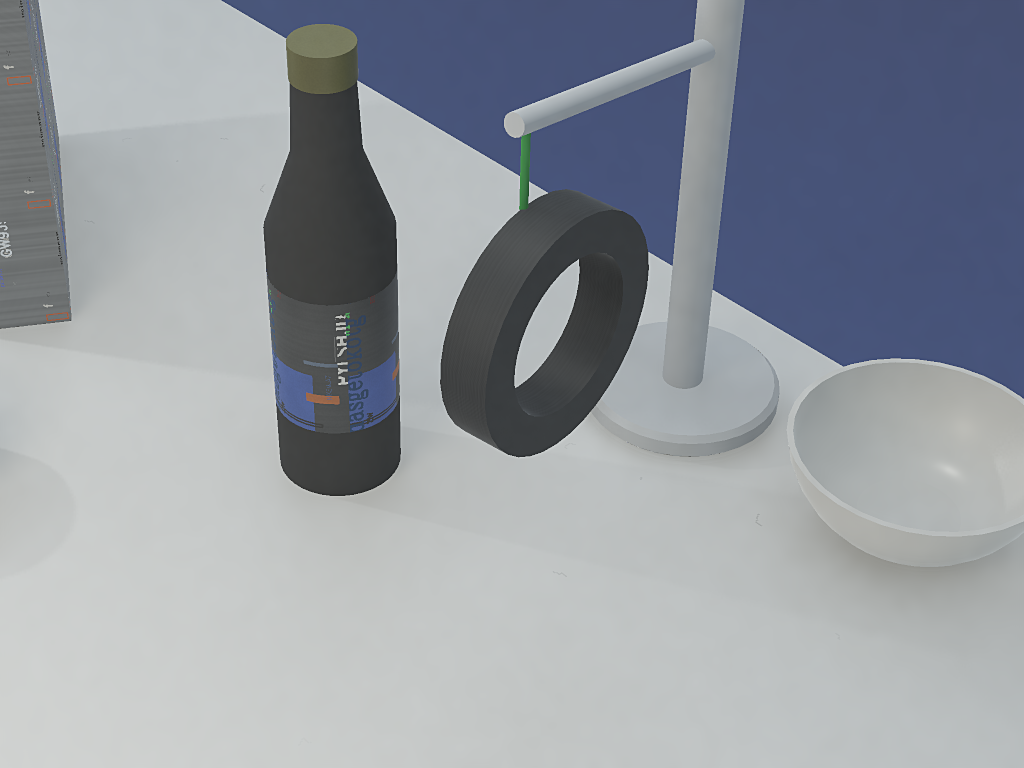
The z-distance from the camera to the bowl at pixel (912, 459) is 925 millimeters.
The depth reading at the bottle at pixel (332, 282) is 825 millimeters.
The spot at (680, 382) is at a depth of 951 millimeters.
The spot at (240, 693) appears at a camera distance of 805 millimeters.
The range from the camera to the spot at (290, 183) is 814 millimeters.
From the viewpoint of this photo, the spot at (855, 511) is 832 millimeters away.
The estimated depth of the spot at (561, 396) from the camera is 820 millimeters.
